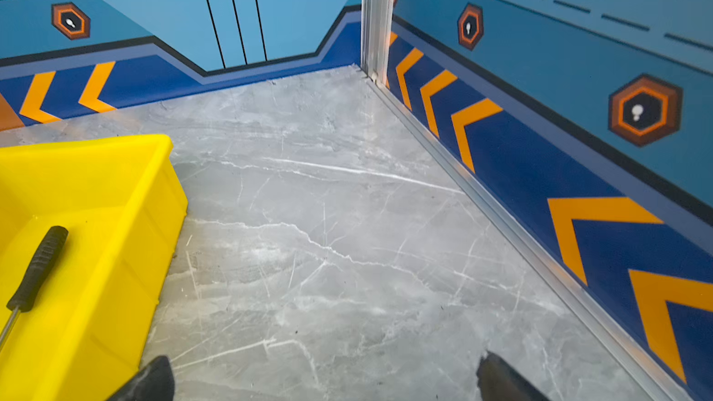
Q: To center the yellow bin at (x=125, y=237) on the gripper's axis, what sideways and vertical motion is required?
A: left 13.1cm, then down 2.0cm
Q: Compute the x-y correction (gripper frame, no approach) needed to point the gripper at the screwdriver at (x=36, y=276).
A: left 23.7cm, then down 7.5cm
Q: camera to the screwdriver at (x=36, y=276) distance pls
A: roughly 24.8cm
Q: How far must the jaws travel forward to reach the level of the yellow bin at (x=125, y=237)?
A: roughly 10.2cm
